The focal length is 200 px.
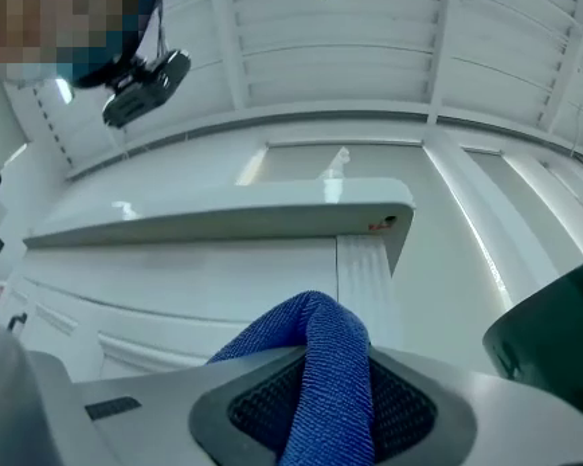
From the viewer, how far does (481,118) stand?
56.74 inches

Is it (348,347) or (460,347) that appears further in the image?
(460,347)

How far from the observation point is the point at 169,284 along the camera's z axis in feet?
0.708

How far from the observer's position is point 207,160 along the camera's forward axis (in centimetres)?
172.5

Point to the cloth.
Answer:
[317, 433]

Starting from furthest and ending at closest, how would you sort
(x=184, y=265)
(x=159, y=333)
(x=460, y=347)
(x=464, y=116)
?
1. (x=464, y=116)
2. (x=460, y=347)
3. (x=184, y=265)
4. (x=159, y=333)

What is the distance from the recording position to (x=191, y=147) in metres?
2.073

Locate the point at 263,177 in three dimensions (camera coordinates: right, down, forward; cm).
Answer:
(-22.4, -43.4, 161.2)

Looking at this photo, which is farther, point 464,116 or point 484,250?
point 464,116

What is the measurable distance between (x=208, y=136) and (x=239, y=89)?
62.7 centimetres

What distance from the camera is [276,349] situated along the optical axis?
0.096m

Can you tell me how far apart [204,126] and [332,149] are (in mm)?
1485

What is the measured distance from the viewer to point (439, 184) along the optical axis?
125.4cm

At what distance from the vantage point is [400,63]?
149.9 cm

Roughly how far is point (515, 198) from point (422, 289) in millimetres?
1351

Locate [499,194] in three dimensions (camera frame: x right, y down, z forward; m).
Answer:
(1.293, -0.282, 0.867)

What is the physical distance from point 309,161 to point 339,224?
1.592 m

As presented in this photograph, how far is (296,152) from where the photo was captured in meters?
1.856
